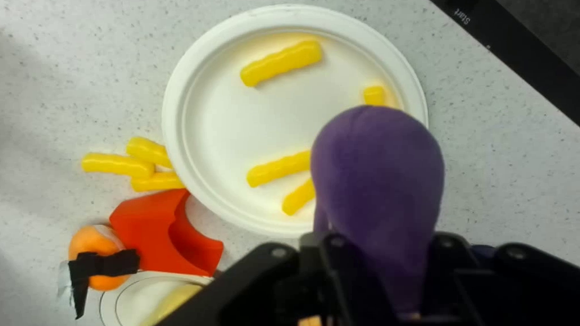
Compare the depth of point [97, 274] and point [299, 292]; which is closer to the camera?

point [299, 292]

Are the camera and point [149, 291] separated by more than 30 cm? Return a boolean.

True

Is point [470, 243] farther from the camera than point [55, 30], or is it the other way around?

point [470, 243]

Say whether point [358, 22] is located less than 50 cm from the camera that shot this. Return a boolean.

True

camera to point [429, 150] distance pls
Use cm.

13.4

Report the point-to-point distance between point [429, 150] and point [55, 30]. Use cm.

24.8

